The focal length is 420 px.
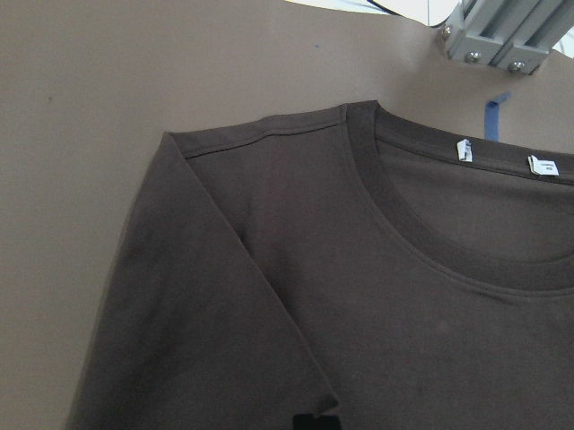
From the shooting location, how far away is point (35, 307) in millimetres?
206

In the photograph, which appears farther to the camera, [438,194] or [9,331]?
[438,194]

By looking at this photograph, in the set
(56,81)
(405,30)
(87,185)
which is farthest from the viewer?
(405,30)

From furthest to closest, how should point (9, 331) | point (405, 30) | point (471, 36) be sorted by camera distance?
point (405, 30) > point (471, 36) > point (9, 331)

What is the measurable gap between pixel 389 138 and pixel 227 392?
17.9cm

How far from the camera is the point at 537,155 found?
278 millimetres

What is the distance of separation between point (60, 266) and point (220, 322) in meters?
0.088

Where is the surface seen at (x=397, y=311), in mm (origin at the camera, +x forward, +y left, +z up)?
(228, -60, -51)

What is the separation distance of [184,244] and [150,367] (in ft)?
0.211

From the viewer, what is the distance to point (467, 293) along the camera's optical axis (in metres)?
0.237

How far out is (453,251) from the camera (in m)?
0.246

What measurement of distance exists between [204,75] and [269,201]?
0.319ft

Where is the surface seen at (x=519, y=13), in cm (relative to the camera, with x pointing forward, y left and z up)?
(25.7, -14.4, 12.7)

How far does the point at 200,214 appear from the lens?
235 millimetres

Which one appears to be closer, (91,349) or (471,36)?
(91,349)

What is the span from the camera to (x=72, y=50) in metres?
0.265

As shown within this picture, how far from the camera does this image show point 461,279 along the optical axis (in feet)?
0.786

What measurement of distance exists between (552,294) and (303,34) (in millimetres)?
232

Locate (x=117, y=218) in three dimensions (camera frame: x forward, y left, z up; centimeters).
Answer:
(22.8, 9.3, 0.0)

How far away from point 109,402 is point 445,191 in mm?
219

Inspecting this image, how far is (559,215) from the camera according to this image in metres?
0.265

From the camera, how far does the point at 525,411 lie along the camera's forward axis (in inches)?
8.49
